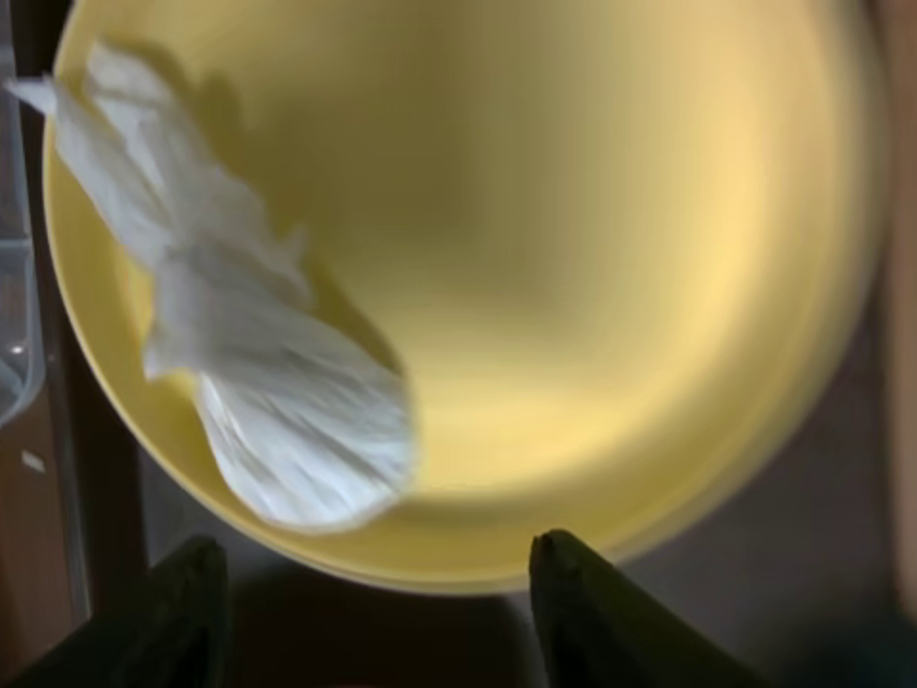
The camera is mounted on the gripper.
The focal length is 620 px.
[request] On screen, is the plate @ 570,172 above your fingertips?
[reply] yes
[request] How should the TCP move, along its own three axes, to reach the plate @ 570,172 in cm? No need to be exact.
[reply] right: 5 centimeters, up: 4 centimeters and forward: 9 centimeters
